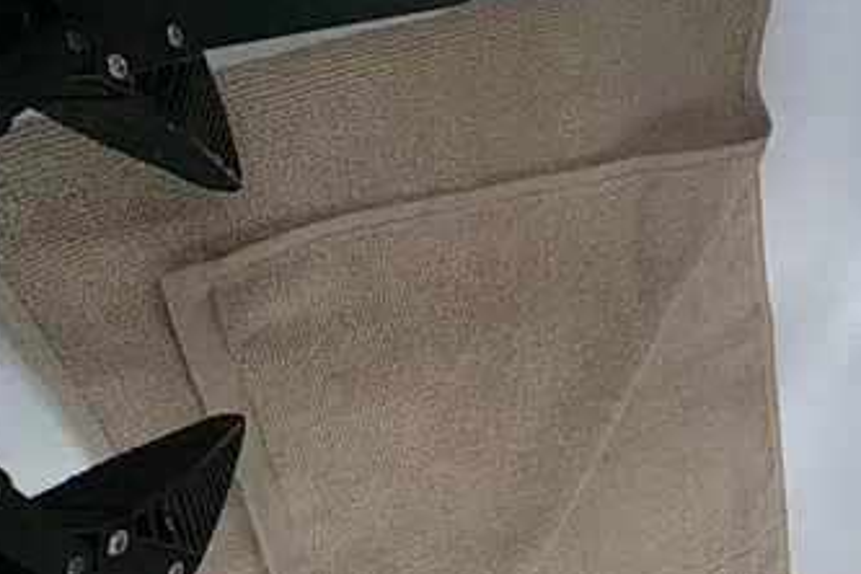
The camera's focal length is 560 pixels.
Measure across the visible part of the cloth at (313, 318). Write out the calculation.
True size ≈ 36.1 cm
Endpoints: (6, 333), (766, 297)
Apparent size = √((766 - 6)² + (333 - 297)²) = 761 px
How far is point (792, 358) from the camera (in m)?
0.364
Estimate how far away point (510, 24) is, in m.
0.221
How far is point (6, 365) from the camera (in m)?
0.183
